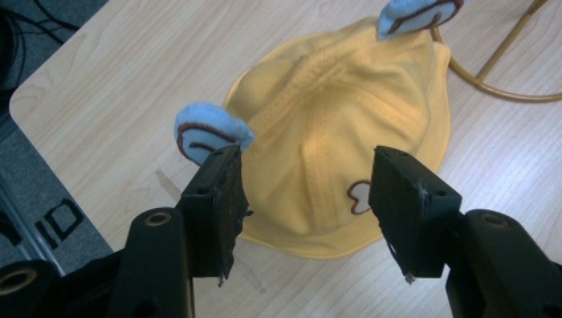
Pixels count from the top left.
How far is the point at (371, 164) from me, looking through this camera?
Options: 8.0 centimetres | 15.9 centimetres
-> 15.9 centimetres
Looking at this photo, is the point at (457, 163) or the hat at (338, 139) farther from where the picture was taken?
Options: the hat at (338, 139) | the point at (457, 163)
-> the point at (457, 163)
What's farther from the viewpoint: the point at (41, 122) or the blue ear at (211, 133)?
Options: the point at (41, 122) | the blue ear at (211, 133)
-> the point at (41, 122)
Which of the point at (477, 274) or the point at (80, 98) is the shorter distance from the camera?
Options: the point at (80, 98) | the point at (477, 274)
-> the point at (477, 274)
